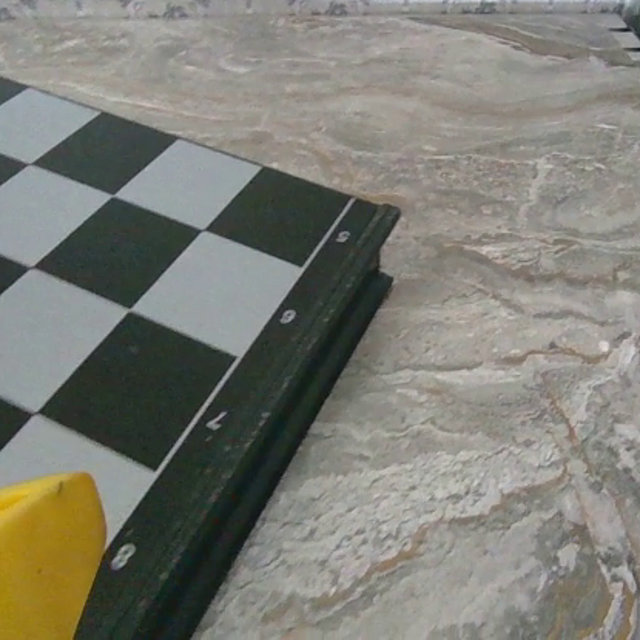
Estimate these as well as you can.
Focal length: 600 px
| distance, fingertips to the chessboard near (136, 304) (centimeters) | 13.0 |
